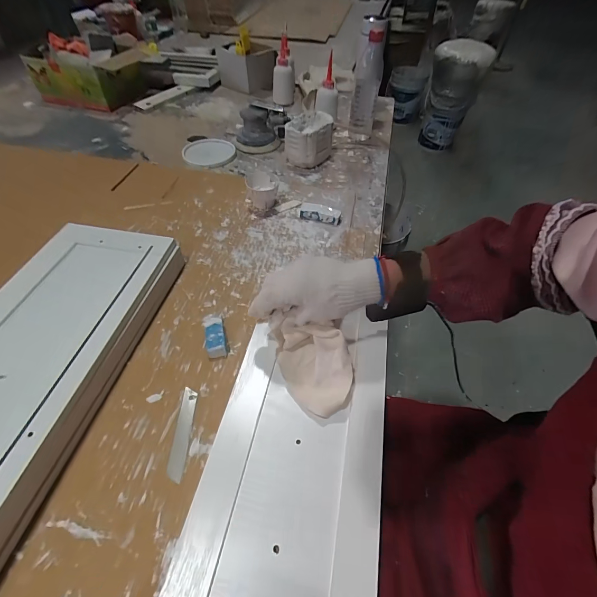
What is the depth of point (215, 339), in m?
0.423
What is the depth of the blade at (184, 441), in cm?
35.8
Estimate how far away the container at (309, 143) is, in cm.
73.5
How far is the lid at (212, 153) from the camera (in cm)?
76.4
